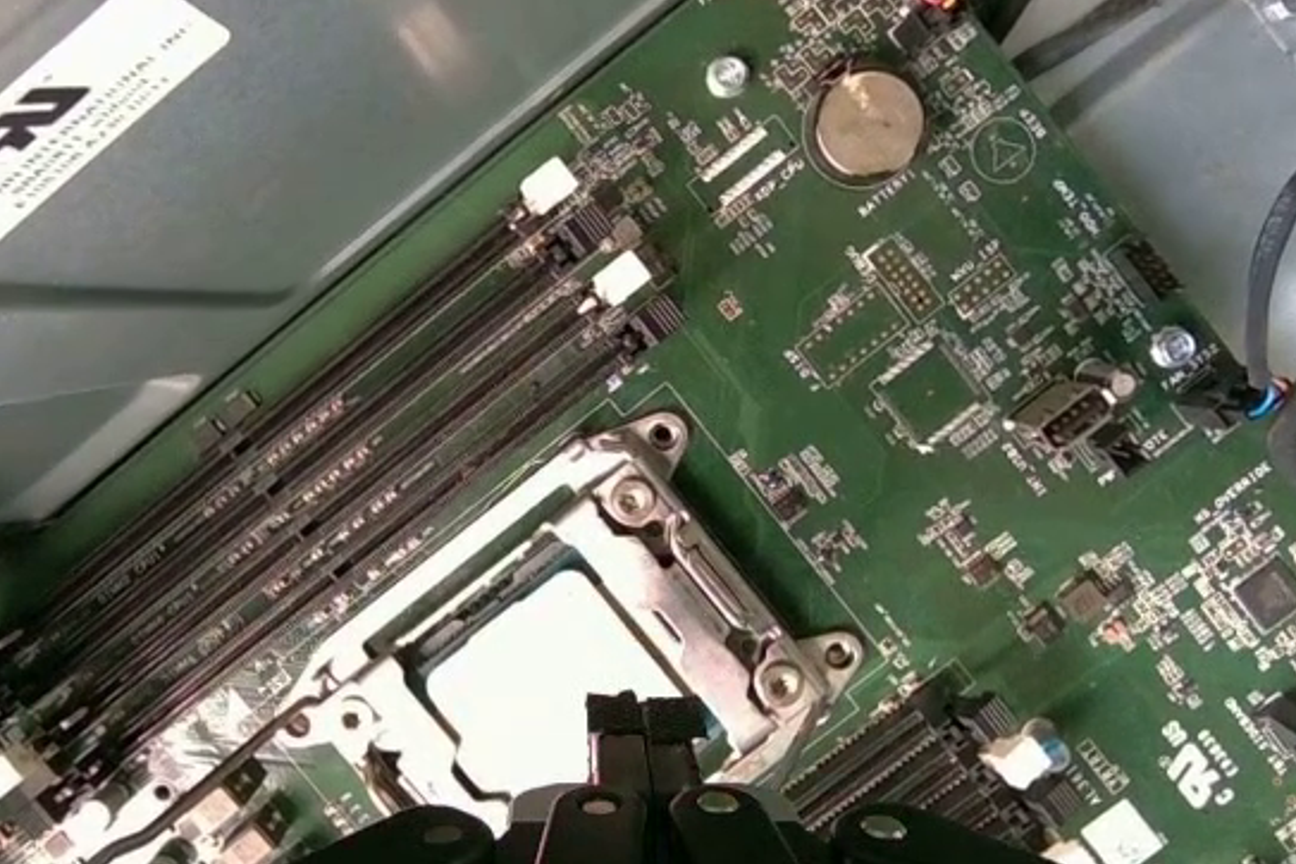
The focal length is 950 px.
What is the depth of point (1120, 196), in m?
0.194
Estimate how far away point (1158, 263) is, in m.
0.175
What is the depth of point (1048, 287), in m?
0.182
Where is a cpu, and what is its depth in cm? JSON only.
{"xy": [514, 676], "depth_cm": 18.0}
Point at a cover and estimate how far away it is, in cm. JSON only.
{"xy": [659, 545], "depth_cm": 18.2}
